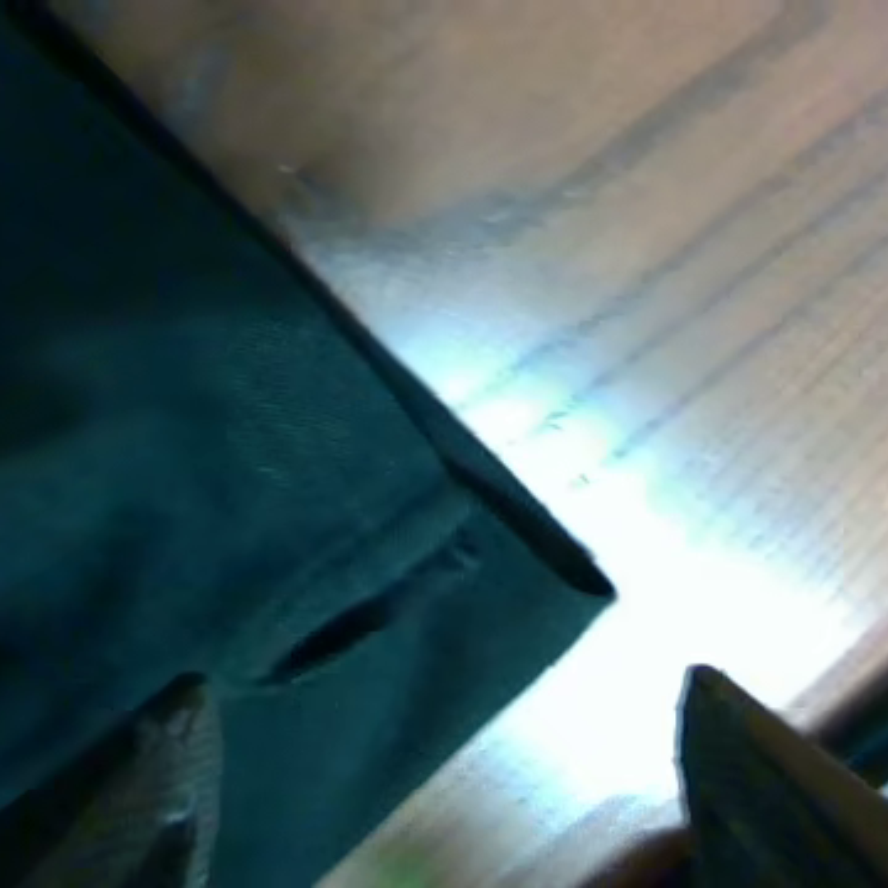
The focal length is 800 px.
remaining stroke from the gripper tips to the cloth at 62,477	5 cm
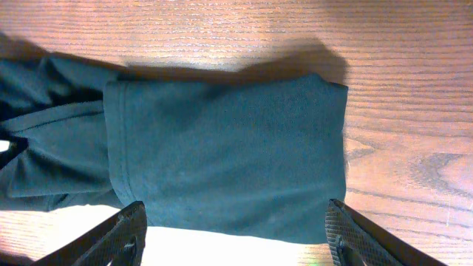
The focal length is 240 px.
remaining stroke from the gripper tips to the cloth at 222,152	11 cm
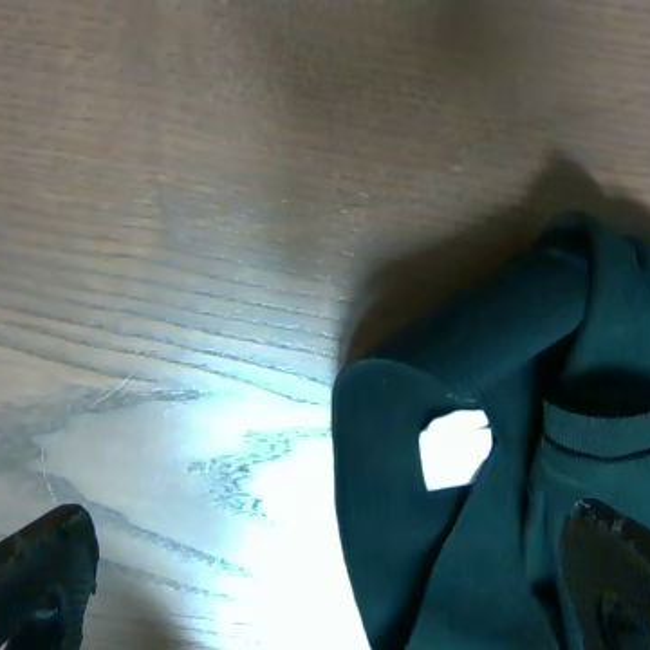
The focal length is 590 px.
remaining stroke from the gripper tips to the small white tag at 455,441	11 cm
